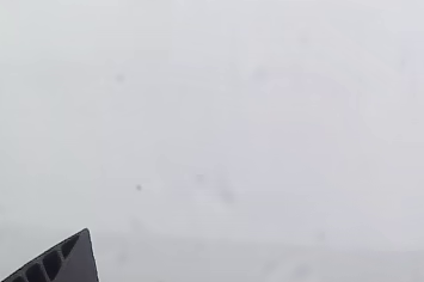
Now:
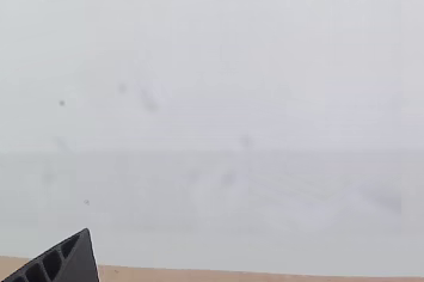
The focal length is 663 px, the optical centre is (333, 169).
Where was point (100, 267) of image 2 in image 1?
out of view
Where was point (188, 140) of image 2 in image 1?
[263, 233]
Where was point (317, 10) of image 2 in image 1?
[393, 115]
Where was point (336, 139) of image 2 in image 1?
[407, 238]
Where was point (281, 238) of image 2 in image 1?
out of view
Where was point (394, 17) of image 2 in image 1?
out of view
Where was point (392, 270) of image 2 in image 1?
out of view
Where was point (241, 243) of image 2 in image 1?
out of view
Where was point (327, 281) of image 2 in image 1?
out of view
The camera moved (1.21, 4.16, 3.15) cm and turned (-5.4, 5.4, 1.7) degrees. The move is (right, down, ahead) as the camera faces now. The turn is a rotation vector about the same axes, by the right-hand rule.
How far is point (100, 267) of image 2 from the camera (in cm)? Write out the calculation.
In image 1: out of view, so can't triangulate
Estimated depth ≈ 48.0 cm
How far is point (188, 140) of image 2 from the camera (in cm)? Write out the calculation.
In image 1: (263, 233)
Lens distortion: small
Without the rotation = (263, 233) rotated by (5.4, -5.4, -1.7) degrees = (200, 174)
Disparity in y = 174 - 140 = 34 px
Pixels from centre = 174 - 169 = 5 px
Depth = (focal length · move down - pixels from centre · move ahead) / disparity = (663 · 4.16 - 5 · 3.15) / 34 = (2758.08 - 15.75) / 34 = 2742.33 / 34 = 80.7 cm
